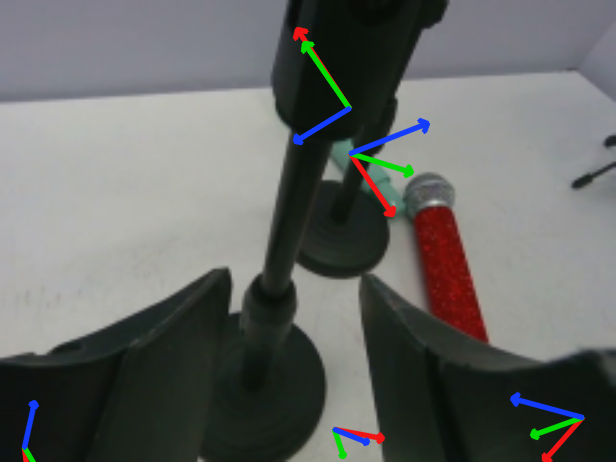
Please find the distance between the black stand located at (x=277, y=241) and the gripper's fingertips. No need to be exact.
0.03 meters
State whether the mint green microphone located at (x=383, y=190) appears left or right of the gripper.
right
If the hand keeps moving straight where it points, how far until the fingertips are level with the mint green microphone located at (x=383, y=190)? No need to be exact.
0.20 meters
